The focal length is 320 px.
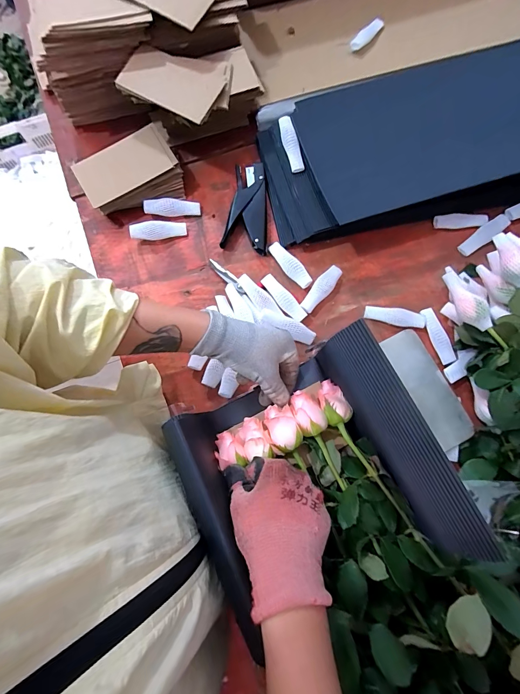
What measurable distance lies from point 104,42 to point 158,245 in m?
0.289

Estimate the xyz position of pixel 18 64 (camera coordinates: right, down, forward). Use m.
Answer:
(-1.266, -1.481, 1.672)

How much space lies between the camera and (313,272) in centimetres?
51.8

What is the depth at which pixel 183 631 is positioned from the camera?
210 millimetres

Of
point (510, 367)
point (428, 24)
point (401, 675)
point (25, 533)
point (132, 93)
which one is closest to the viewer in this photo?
point (25, 533)

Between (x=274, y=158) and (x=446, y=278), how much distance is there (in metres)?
0.331

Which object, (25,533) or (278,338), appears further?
(278,338)

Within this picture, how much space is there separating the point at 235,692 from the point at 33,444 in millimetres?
432

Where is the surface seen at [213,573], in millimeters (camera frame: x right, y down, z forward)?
(-44, 213, 300)

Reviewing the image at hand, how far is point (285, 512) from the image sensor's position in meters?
0.259

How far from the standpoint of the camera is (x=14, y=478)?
18.2 centimetres

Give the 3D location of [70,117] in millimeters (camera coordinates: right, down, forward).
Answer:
(-330, -399, 556)

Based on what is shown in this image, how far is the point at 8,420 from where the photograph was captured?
0.208 meters

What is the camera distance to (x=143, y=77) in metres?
0.471

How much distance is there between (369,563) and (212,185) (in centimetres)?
57.9

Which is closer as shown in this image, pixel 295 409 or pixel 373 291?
pixel 295 409

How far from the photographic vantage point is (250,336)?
337 millimetres

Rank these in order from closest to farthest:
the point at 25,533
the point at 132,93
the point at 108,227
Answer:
the point at 25,533, the point at 132,93, the point at 108,227

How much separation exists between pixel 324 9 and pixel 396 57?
0.514 ft

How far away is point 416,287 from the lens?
1.686 ft

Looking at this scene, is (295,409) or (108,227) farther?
(108,227)

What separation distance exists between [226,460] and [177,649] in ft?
0.499

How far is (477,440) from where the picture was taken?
45.0cm
